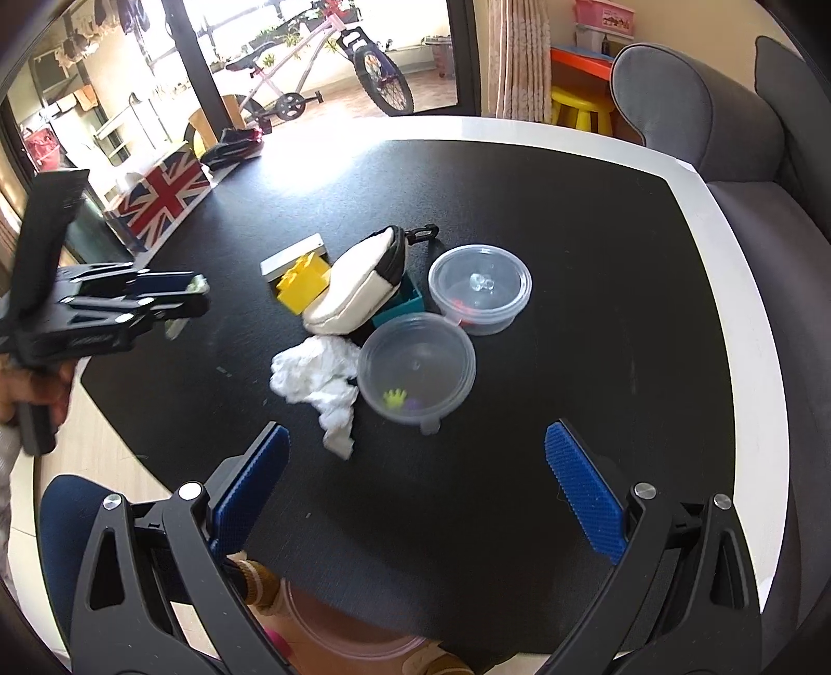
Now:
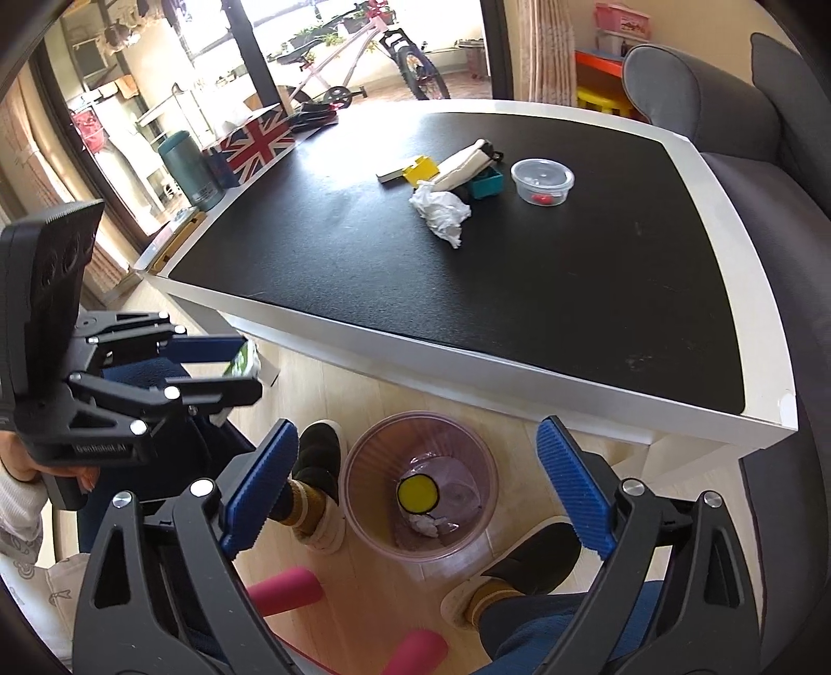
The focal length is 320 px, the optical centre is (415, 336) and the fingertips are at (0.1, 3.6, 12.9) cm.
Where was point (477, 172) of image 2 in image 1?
[378, 306]
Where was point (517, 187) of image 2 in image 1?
[444, 313]
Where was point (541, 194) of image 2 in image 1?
[481, 320]
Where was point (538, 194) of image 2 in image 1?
[476, 321]
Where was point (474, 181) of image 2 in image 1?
[379, 315]
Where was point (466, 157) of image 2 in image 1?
[360, 277]
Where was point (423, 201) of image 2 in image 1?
[287, 383]
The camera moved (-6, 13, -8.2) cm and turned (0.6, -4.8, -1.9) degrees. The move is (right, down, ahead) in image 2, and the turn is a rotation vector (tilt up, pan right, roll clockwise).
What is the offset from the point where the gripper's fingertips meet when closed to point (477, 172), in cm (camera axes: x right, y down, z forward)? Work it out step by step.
Same point in image 1: (378, 306)
Lens distortion: too large to triangulate
Estimated depth ≈ 24.4 cm
Right of the camera ≈ 5.3 cm
Down from the camera ≈ -14.0 cm
From the fingertips = (right, down, depth) − fingertips = (5.3, -14.0, 24.4) − (0.1, 3.6, 12.9) = (5.2, -17.6, 11.5) cm
Between the fingers? no
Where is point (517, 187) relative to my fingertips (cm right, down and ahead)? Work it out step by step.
Same point in image 1: (444, 313)
Lens distortion: too large to triangulate
Estimated depth ≈ 26.8 cm
Right of the camera ≈ 9.6 cm
Down from the camera ≈ -14.1 cm
From the fingertips = (right, down, depth) − fingertips = (9.6, -14.1, 26.8) − (0.1, 3.6, 12.9) = (9.5, -17.7, 13.9) cm
Between the fingers? no
